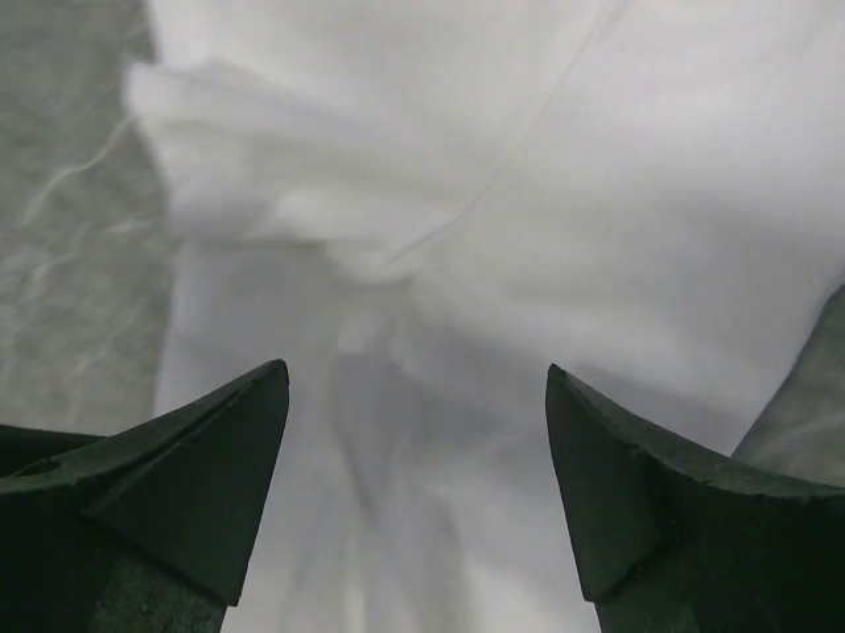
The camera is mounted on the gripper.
Robot, how far are your fingertips from the white cloth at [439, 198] in m?

0.060

